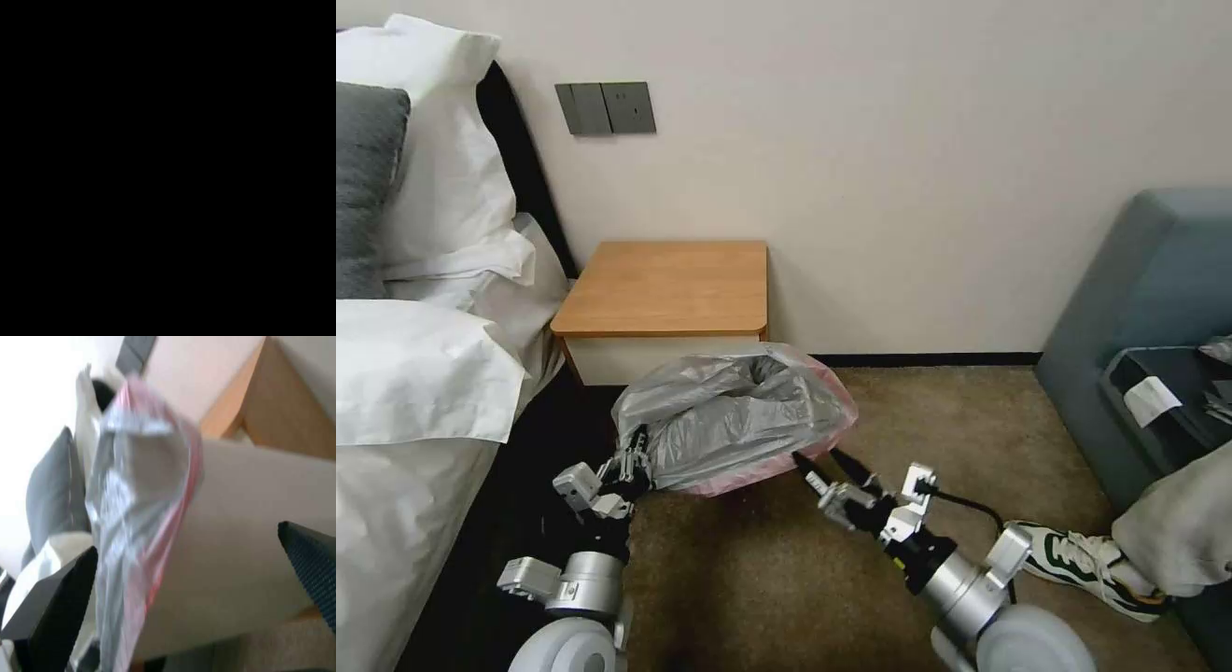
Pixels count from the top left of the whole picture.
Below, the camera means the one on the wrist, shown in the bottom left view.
depth excess of pixel 15,502 over pixel 223,381	134.0 centimetres
pixel 43,606 camera distance	8.5 centimetres
range to pixel 19,521	223.6 centimetres
farther of pixel 268,655 and pixel 87,387	pixel 87,387
depth of pixel 63,643	9.3 centimetres
straight-line distance pixel 15,502 to pixel 19,521	27.2 centimetres
pixel 223,381 ↔ pixel 268,655 distance	60.4 centimetres
